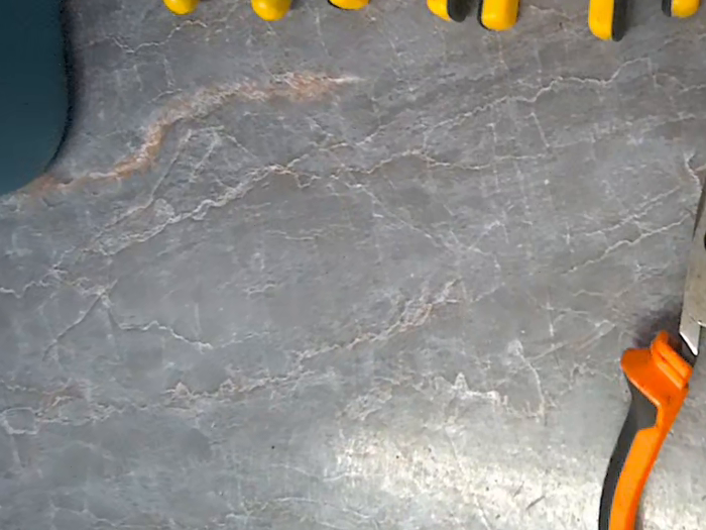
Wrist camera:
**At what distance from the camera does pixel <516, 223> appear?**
23.7 centimetres

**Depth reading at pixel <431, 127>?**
25.1 centimetres

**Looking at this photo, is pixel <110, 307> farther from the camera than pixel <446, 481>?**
Yep

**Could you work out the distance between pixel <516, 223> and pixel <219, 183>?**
12.8 centimetres

